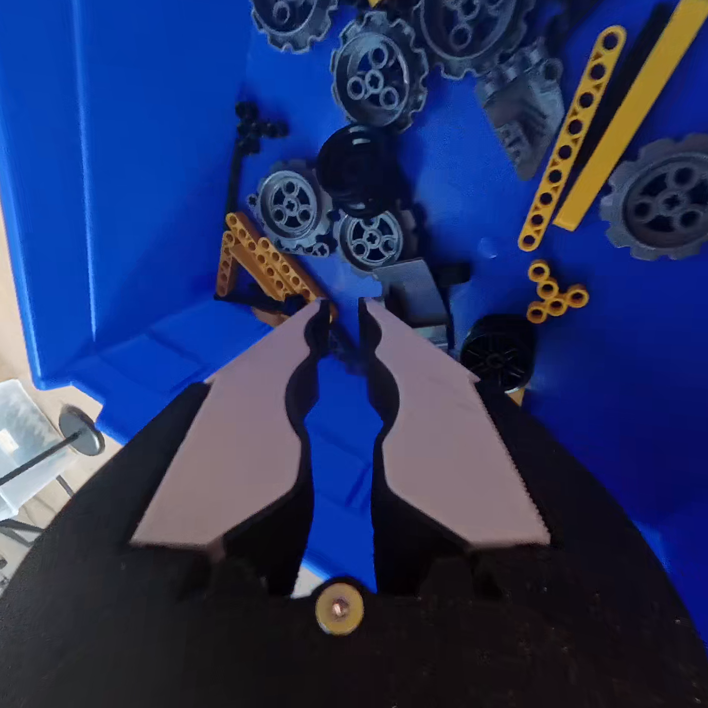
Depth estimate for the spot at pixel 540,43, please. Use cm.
13.0 cm
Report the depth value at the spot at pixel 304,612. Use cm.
5.2 cm
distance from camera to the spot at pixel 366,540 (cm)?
16.0 cm
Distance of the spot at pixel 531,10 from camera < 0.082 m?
no
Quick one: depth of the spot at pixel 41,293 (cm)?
15.6 cm
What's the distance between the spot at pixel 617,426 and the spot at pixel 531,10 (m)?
0.164 m
